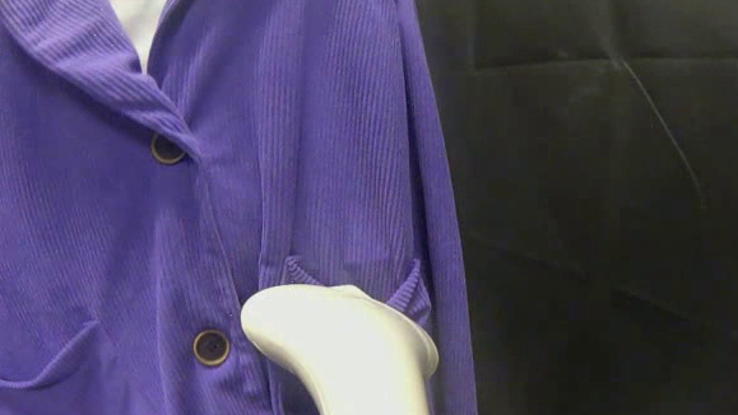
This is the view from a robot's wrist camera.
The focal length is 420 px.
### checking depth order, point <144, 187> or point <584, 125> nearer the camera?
point <144, 187>

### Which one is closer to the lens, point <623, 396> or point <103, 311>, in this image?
point <103, 311>

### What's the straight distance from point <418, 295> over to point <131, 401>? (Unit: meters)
0.198

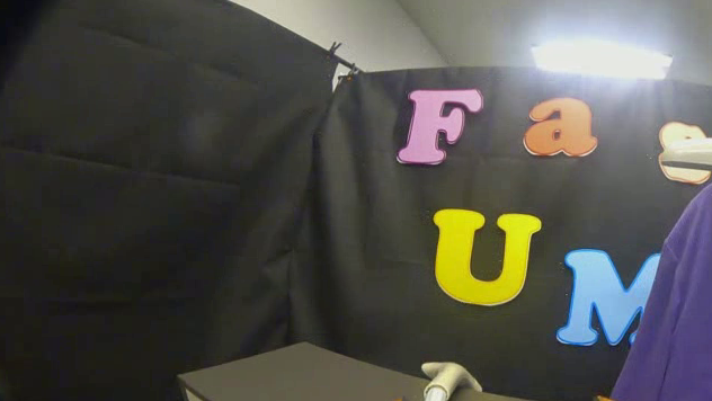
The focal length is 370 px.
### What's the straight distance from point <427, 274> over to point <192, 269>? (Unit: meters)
0.671

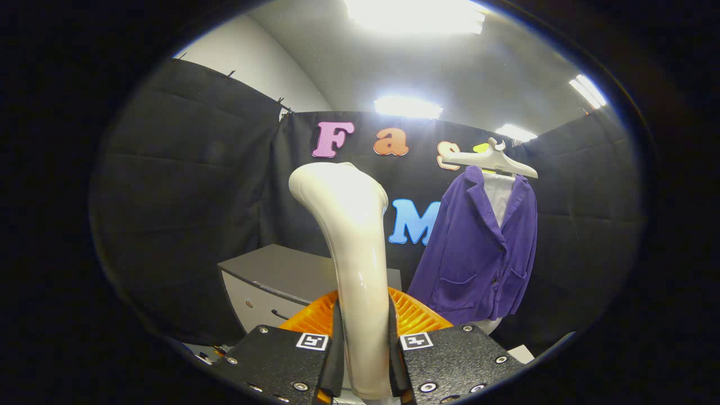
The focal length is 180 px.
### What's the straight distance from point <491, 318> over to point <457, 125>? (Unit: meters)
1.356

